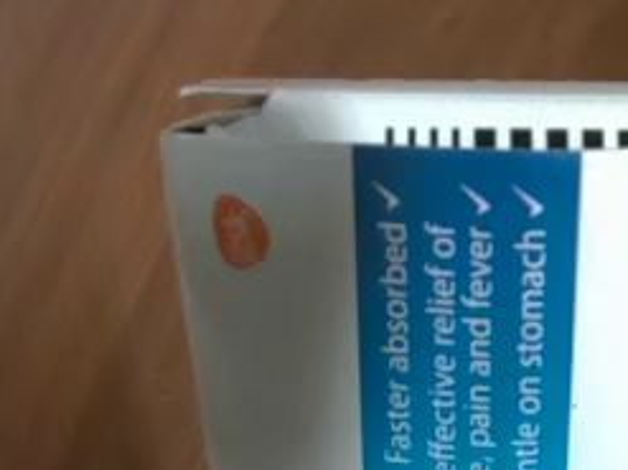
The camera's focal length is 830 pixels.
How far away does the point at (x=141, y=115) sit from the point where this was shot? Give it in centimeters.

Close to 34.9 cm.

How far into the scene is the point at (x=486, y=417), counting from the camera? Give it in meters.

I'd say 0.058 m.

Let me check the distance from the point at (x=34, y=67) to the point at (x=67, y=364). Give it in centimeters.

I'd say 12.1 cm.

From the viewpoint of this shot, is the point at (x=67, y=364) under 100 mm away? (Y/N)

N

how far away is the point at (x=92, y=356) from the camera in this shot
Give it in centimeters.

That's 36.5 cm.

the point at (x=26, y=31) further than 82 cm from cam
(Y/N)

N

